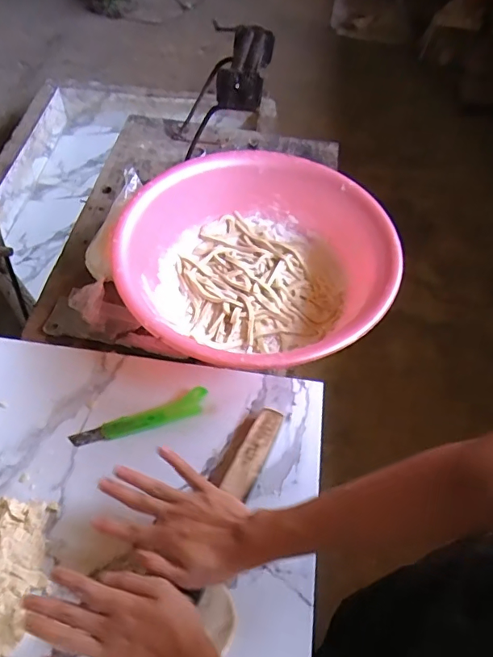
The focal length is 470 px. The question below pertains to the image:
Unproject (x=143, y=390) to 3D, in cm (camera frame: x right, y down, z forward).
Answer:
(-14.6, 8.7, 67.2)

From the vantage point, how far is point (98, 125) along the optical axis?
2352mm

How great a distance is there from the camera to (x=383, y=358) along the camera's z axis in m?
1.694

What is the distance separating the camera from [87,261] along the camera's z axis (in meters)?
0.777

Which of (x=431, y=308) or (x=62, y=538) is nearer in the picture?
(x=62, y=538)

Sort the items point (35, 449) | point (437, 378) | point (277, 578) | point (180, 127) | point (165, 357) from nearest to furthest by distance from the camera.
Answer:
point (277, 578), point (35, 449), point (165, 357), point (180, 127), point (437, 378)

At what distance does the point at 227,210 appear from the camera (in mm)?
866

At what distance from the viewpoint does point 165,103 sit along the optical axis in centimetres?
232.5

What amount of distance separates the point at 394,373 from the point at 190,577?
132.3 cm

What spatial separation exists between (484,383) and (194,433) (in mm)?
1368

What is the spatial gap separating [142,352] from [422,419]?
1.208 metres

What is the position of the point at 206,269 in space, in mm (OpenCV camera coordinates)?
(-68, -101, 807)

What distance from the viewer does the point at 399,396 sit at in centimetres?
164.2

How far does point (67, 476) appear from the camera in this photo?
0.602 metres

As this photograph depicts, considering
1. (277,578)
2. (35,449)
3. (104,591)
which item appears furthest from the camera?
(35,449)

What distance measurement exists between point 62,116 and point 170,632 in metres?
2.442

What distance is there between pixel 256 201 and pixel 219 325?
0.892ft

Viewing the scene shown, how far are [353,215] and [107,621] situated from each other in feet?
2.184

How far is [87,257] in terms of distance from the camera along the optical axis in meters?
0.776

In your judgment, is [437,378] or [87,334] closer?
[87,334]

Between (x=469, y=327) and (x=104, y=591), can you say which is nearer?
(x=104, y=591)

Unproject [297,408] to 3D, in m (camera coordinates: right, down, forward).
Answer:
(0.071, 0.111, 0.669)

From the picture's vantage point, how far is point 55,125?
7.467 ft
